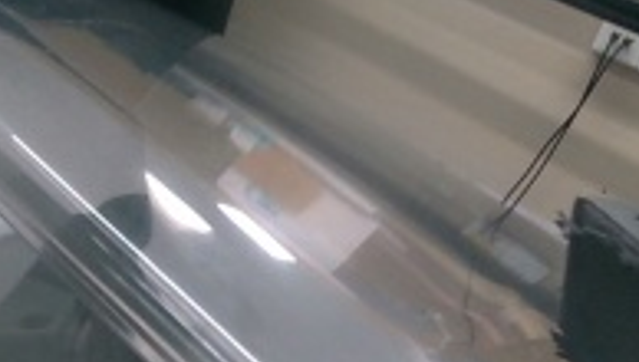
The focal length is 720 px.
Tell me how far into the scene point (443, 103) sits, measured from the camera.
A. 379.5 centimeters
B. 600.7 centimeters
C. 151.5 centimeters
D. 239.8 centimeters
C
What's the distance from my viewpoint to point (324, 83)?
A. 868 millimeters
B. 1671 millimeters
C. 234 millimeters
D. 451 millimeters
B
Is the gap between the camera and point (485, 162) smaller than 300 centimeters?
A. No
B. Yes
B
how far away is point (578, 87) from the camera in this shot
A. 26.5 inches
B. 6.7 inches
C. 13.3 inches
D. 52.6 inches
D
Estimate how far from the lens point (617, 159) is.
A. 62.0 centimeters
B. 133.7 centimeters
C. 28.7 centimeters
B
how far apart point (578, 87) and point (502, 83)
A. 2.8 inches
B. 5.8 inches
B
